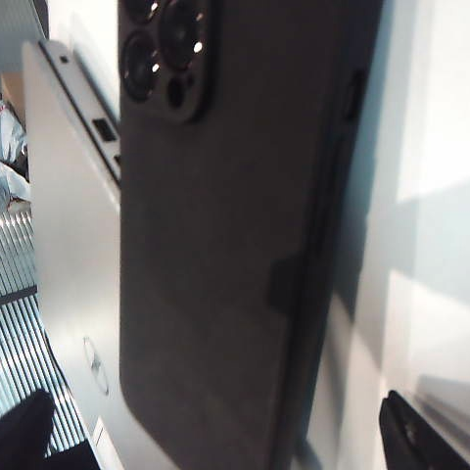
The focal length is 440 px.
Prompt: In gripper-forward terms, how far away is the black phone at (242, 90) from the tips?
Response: 40 mm

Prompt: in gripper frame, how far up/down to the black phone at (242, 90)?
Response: up by 57 mm

